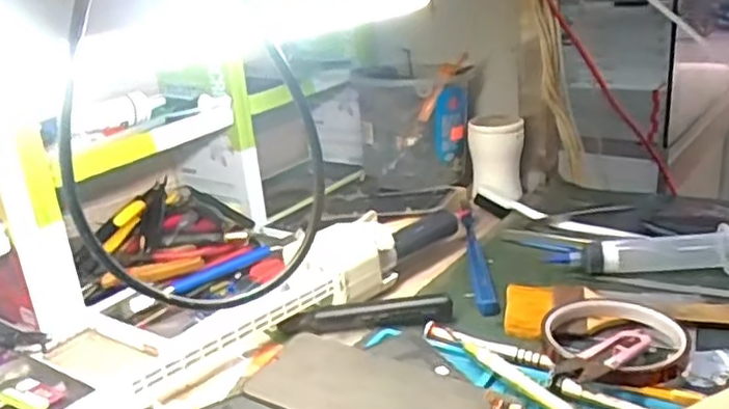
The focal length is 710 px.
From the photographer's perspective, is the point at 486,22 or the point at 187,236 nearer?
the point at 187,236

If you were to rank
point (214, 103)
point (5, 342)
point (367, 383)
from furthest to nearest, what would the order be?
point (214, 103) → point (5, 342) → point (367, 383)

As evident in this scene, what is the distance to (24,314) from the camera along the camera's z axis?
502mm

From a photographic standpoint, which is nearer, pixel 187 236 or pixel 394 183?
pixel 187 236

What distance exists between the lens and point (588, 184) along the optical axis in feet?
2.334

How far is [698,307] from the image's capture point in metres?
0.469

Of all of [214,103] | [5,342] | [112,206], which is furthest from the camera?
[112,206]

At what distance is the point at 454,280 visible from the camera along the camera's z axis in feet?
1.794

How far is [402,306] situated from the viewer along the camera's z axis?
1.608ft

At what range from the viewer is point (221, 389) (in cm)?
44.8

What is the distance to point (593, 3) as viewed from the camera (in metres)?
1.164

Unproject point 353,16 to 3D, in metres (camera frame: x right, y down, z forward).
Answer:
(-0.008, -0.134, 0.503)

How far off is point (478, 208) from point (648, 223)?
0.152m

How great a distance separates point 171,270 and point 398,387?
0.239 meters

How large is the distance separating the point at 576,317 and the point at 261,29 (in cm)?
30.0

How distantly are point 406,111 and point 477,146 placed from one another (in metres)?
0.077

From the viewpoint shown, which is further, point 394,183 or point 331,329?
point 394,183

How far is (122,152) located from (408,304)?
299 millimetres

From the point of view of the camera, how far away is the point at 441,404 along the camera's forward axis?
39.4cm

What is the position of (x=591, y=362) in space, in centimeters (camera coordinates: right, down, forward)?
(12.7, 8.8, 39.4)

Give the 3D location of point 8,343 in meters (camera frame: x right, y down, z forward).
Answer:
(-0.242, 0.094, 0.479)

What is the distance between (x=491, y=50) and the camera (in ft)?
2.422

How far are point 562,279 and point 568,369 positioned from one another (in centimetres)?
14.9
